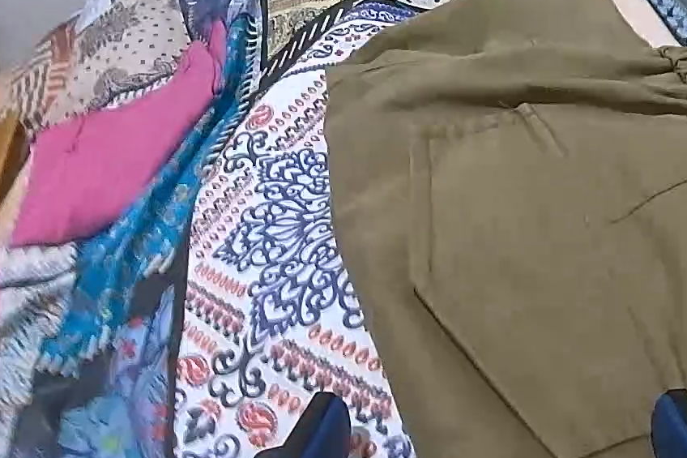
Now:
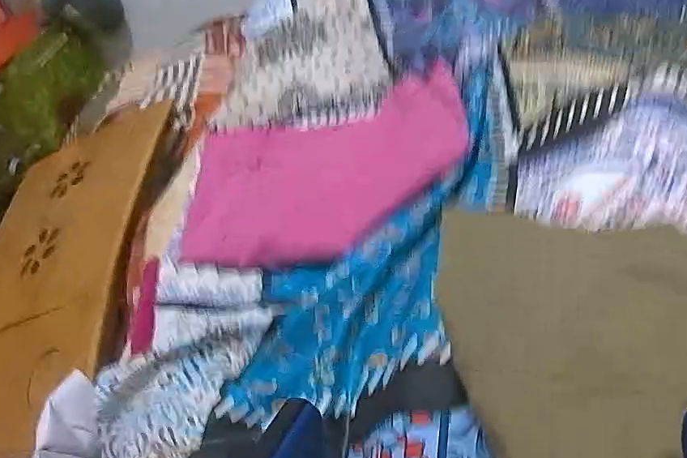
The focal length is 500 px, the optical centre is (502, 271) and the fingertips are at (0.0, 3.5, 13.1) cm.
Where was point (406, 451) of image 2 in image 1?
[123, 351]
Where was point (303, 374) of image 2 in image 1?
[93, 318]
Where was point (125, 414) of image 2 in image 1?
out of view
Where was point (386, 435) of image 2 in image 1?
[116, 344]
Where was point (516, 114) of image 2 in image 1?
[265, 51]
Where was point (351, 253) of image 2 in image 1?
[132, 206]
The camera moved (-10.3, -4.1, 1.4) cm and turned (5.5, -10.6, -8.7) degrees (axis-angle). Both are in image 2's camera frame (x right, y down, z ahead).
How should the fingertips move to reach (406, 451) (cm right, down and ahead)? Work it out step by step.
In image 1: (123, 351)
Lens distortion: too large to triangulate
Depth by eye ≈ 19.2 cm
Right of the camera ≈ -3.9 cm
Down from the camera ≈ 7.3 cm
Offset = (right, down, depth) − fingertips = (-3.9, 7.3, 19.2) − (0.0, 3.5, 13.1) = (-3.9, 3.8, 6.1) cm
If I closed now, would that point be between the fingertips? no
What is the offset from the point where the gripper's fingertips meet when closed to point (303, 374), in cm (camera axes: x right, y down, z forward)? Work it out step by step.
In image 1: (93, 318)
Lens distortion: too large to triangulate
Depth by eye ≈ 27.3 cm
Right of the camera ≈ -11.7 cm
Down from the camera ≈ 6.1 cm
Offset = (right, down, depth) − fingertips = (-11.7, 6.1, 27.3) − (0.0, 3.5, 13.1) = (-11.7, 2.6, 14.2) cm
If I closed now, would that point be between the fingertips? no
